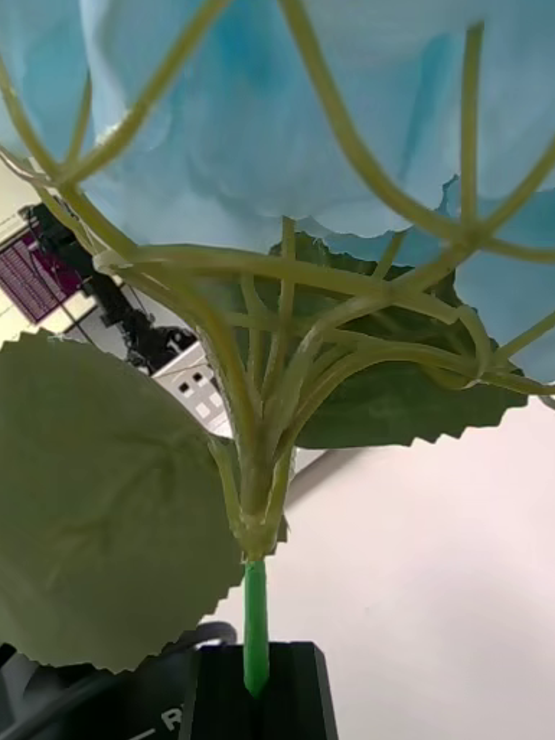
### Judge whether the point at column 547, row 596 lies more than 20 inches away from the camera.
no

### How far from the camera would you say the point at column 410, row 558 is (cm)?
44.9 centimeters

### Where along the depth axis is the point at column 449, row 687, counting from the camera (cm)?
35.6 centimeters

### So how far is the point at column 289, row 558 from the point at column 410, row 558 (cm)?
12.4 centimeters

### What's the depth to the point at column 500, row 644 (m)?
0.360 meters

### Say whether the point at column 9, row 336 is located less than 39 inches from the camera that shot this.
no

